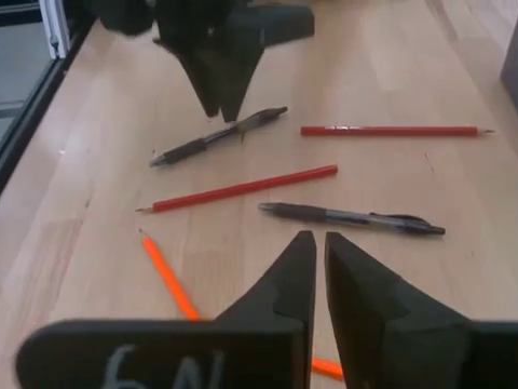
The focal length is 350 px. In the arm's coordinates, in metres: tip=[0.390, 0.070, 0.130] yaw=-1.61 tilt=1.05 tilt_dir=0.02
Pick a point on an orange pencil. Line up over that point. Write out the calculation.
Orange pencil: pixel (327, 367)
Where the gripper would land: (331, 365)
Gap right in the image ≈ -0.003 m
Gap up in the image ≈ -0.001 m
Image right, in the arm's axes = (cos(yaw), sin(yaw)) = (cos(-1.61), sin(-1.61)) = (-0.039, -0.999)
Image up, in the arm's axes = (-sin(yaw), cos(yaw)) = (0.999, -0.039)
Move = gap right × image right + gap up × image up = -0.003 × (-0.039, -0.999) + (-0.001) × (0.999, -0.039) = (-0.001, 0.003) m
Goal = tip + move = (0.390, 0.070) + (-0.001, 0.003) = (0.389, 0.073) m
Length of the move = √((-0.001)² + 0.003²) = 0.003 m
Already lined up (within 0.02 m)? 0.003 < 0.02, so yes
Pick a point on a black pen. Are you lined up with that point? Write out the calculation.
Black pen: pixel (406, 223)
Where the gripper would land: (331, 365)
Gap right in the image ≈ 0.063 m
Gap up in the image ≈ 0.097 m
Image right, in the arm's axes = (cos(yaw), sin(yaw)) = (cos(-1.61), sin(-1.61)) = (-0.039, -0.999)
Image up, in the arm's axes = (-sin(yaw), cos(yaw)) = (0.999, -0.039)
Move = gap right × image right + gap up × image up = 0.063 × (-0.039, -0.999) + 0.097 × (0.999, -0.039) = (0.094, -0.067) m
Goal = tip + move = (0.390, 0.070) + (0.094, -0.067) = (0.484, 0.003) m
Length of the move = √(0.094² + (-0.067)²) = 0.115 m
Lined up (within 0.02 m)? 0.115 ≥ 0.02, so no
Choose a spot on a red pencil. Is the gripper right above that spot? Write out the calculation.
Red pencil: pixel (239, 189)
Where the gripper would land: (331, 365)
Gap right in the image ≈ -0.069 m
Gap up in the image ≈ 0.139 m
Image right, in the arm's axes = (cos(yaw), sin(yaw)) = (cos(-1.61), sin(-1.61)) = (-0.039, -0.999)
Image up, in the arm's axes = (-sin(yaw), cos(yaw)) = (0.999, -0.039)
Move = gap right × image right + gap up × image up = -0.069 × (-0.039, -0.999) + 0.139 × (0.999, -0.039) = (0.142, 0.064) m
Goal = tip + move = (0.390, 0.070) + (0.142, 0.064) = (0.532, 0.134) m
Length of the move = √(0.142² + 0.064²) = 0.156 m
Lined up (within 0.02 m)? 0.156 ≥ 0.02, so no
